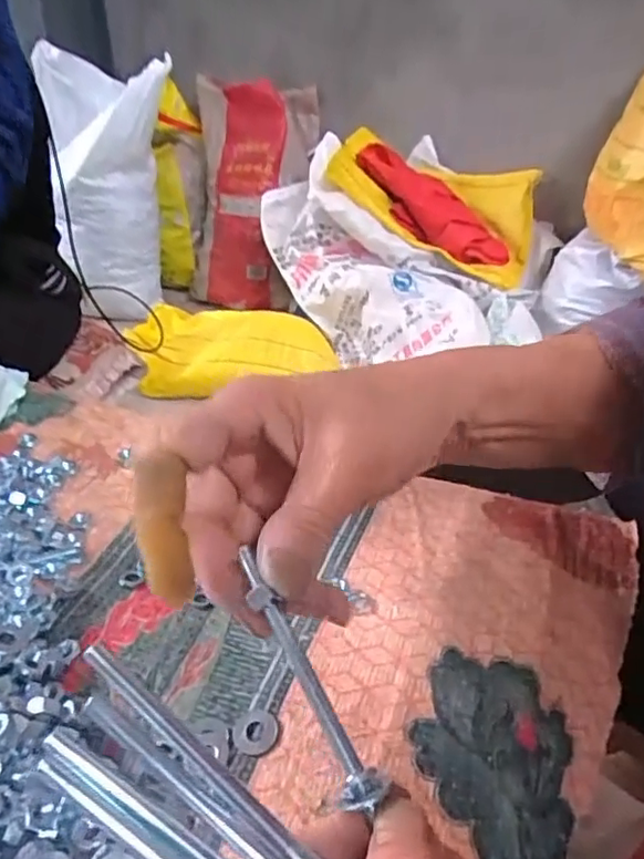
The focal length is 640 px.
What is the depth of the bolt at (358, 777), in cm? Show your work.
Edges: (240, 559), (383, 802)
Actual size ≈ 9.0 cm
Size in the image = sqrt((383 - 240)^2 + (802 - 559)^2) = 282 px
Depth = focal length * actual size / size in the image = 640 * 9.0 / 282 = 20.4 cm
